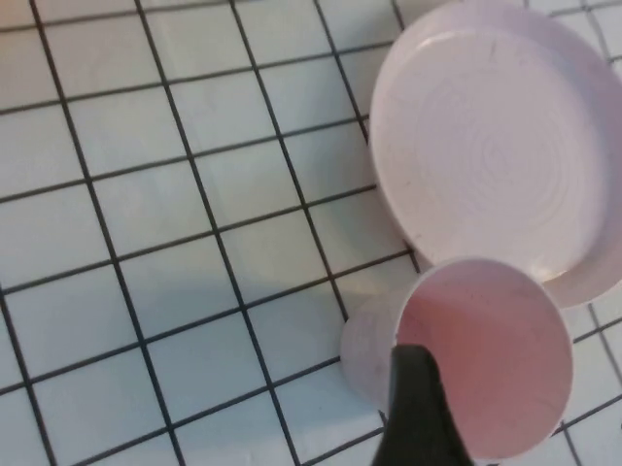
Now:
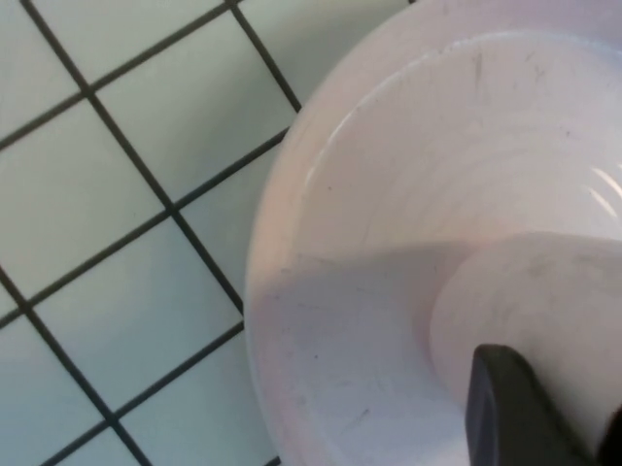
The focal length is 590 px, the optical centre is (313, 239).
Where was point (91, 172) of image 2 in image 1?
[306, 23]
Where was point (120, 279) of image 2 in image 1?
[305, 80]
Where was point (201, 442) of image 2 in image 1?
[325, 180]
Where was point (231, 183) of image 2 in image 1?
[373, 55]
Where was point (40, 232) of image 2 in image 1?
[273, 42]
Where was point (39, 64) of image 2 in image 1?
out of view
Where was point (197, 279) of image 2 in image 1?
[344, 95]
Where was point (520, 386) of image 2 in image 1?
on the gripper
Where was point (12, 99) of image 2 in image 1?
out of view
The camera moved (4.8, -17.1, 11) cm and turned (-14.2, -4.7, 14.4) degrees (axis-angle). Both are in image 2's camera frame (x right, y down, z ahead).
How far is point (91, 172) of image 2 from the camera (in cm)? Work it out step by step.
Match in image 1: (306, 23)
Lens distortion: small
With the camera's turn undone = (306, 23) rotated by (14.2, 4.7, -14.4) degrees = (276, -158)
Parallax in y = -158 − 172 = -330 px
Pixels from centre = -158 − 239 = -397 px
Depth = (focal length × move down − pixels from centre × move ahead) ÷ parallax = (590 × (-17.1) − (-397) × 11) ÷ (-330) = (-10089 − (-4367)) ÷ (-330) = -5722 ÷ (-330) = 17.3 cm
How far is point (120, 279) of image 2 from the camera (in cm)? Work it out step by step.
Match in image 1: (305, 80)
Lens distortion: small
With the camera's turn undone = (305, 80) rotated by (14.2, 4.7, -14.4) degrees = (292, -88)
Parallax in y = -88 − 279 = -367 px
Pixels from centre = -88 − 239 = -327 px
Depth = (focal length × move down − pixels from centre × move ahead) ÷ parallax = (590 × (-17.1) − (-327) × 11) ÷ (-367) = (-10089 − (-3597)) ÷ (-367) = -6492 ÷ (-367) = 17.7 cm
